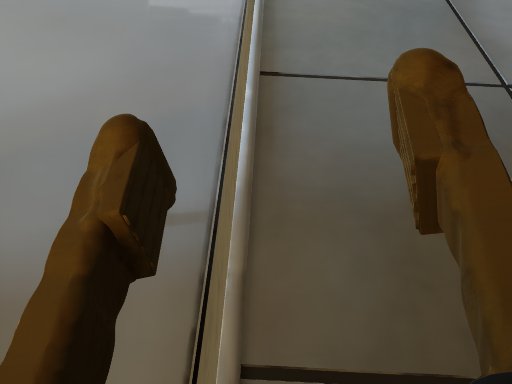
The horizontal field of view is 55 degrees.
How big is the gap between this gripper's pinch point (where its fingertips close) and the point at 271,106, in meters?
0.221

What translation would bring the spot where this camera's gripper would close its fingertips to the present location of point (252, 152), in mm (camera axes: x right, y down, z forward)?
(-7, -9, 173)

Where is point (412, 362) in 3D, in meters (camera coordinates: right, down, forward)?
(0.065, 0.071, 0.206)

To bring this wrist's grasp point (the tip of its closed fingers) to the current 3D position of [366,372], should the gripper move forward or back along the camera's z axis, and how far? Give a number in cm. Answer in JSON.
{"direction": "forward", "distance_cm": 6.8}

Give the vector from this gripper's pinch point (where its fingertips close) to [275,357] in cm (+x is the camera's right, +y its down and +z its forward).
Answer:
(0.4, 8.5, 7.0)

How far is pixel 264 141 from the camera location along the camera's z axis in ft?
1.046

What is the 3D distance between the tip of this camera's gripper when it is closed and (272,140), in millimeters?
186

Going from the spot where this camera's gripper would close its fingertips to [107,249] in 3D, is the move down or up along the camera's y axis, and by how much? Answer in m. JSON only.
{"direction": "down", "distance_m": 0.029}

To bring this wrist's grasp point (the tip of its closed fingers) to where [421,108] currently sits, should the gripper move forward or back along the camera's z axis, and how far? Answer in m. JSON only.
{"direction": "back", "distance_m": 0.029}

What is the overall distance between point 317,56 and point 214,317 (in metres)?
0.228

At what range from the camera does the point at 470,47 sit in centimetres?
43.5

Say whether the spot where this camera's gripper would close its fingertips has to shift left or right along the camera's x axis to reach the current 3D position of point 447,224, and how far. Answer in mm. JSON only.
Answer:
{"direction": "right", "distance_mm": 32}

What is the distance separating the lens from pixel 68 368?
0.272 ft

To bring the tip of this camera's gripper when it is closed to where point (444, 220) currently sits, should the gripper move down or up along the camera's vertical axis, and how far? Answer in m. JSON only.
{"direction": "down", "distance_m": 0.022}

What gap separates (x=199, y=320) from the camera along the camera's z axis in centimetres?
28.4

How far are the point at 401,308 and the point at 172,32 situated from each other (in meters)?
0.432

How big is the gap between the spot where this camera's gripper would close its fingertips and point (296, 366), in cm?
11.2

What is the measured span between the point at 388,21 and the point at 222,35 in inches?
7.21

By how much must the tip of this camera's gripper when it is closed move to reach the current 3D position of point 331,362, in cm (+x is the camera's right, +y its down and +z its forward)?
(2.7, 8.7, 7.0)

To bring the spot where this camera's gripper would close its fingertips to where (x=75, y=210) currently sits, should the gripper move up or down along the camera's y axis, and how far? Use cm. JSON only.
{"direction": "down", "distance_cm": 2.0}
